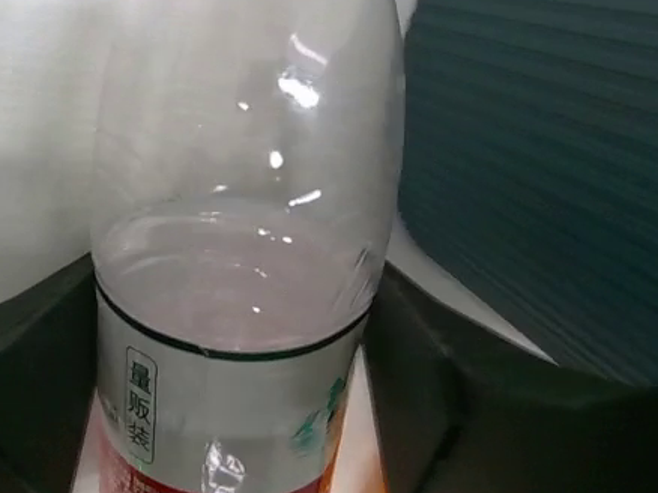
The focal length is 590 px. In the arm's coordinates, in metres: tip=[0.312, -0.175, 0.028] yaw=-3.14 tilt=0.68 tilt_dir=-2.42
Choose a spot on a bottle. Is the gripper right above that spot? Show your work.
Bottle: at (202, 433)
Spot straight below the gripper: (231, 265)
Error right in the picture ≈ -0.029 m
Error up in the picture ≈ -0.003 m
Picture right, in the arm's axes = (cos(yaw), sin(yaw)) = (cos(-3.14), sin(-3.14)) = (-1.000, -0.002)
Picture up, in the arm's axes = (-sin(yaw), cos(yaw)) = (0.002, -1.000)
Move = error right × picture right + error up × picture up = -0.029 × (-1.000, -0.002) + (-0.003) × (0.002, -1.000) = (0.029, 0.003) m
New position = tip + move = (0.312, -0.175) + (0.029, 0.003) = (0.341, -0.172) m
Distance to move = √(0.029² + 0.003²) = 0.029 m
Lined up (within 0.02 m)? 0.029 ≥ 0.02, so no
